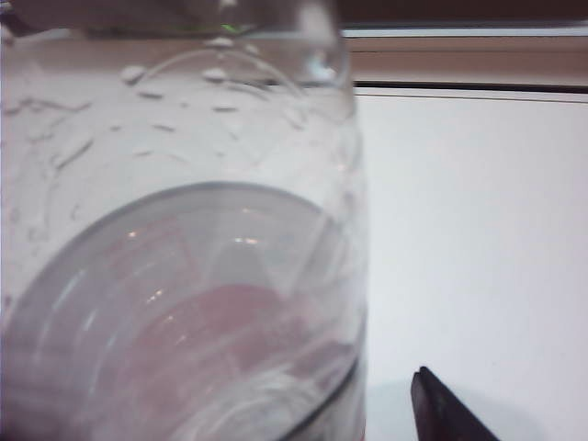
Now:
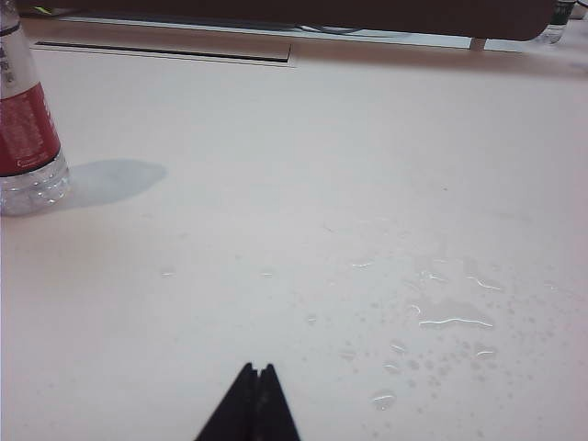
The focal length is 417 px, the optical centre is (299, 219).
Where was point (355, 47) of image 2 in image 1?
out of view
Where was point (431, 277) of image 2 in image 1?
out of view
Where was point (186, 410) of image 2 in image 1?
out of view
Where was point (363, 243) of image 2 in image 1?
out of view
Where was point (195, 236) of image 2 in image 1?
out of view
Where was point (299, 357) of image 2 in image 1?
out of view
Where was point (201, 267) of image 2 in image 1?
out of view
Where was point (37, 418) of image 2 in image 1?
out of view
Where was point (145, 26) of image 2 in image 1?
[354, 39]
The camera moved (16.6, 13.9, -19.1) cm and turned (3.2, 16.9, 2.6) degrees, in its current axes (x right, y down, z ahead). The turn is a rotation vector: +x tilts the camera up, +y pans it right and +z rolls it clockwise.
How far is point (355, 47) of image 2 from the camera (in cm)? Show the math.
Match in image 1: out of view, so can't triangulate
Depth by eye ≈ 69.3 cm
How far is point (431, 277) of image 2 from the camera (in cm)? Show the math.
Match in image 1: out of view, so can't triangulate
Depth by eye ≈ 28.5 cm
